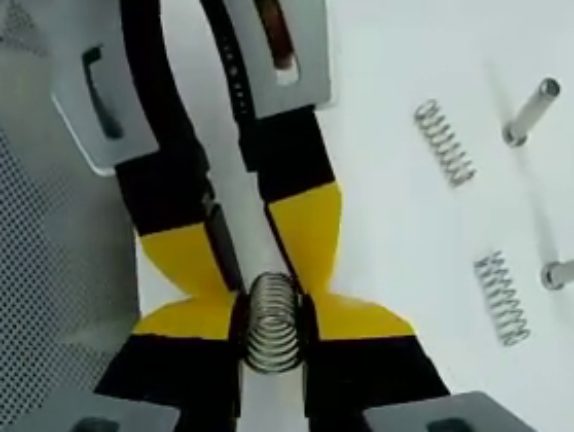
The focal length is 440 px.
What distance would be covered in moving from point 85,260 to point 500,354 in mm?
269

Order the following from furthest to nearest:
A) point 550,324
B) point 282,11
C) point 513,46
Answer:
point 513,46 → point 550,324 → point 282,11

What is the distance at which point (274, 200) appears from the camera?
0.399ft

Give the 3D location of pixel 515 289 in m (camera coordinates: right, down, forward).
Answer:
(0.124, 0.047, 0.218)

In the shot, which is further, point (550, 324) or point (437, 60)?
point (437, 60)

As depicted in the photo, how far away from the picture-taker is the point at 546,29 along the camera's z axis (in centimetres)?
25.7

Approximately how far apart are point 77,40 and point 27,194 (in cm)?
18.3

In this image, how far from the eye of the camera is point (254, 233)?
0.24 meters

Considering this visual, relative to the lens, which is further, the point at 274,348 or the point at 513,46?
the point at 513,46

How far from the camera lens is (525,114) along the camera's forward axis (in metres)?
0.21

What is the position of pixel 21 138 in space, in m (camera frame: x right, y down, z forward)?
(-0.170, -0.041, 0.242)

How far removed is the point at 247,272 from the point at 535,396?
178 millimetres

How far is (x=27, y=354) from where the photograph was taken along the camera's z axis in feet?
0.73

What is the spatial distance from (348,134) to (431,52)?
0.08m

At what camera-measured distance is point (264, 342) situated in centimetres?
11.6

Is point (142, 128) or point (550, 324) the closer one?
point (142, 128)

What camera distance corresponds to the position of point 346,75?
262 millimetres

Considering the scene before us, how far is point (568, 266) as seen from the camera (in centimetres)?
19.3

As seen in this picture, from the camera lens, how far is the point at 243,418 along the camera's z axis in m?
0.22

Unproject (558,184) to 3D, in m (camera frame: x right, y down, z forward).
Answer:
(0.164, -0.009, 0.229)

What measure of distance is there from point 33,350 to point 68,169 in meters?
0.13

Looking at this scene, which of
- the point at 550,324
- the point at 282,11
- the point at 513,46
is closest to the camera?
the point at 282,11

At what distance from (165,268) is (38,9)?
8.4 cm
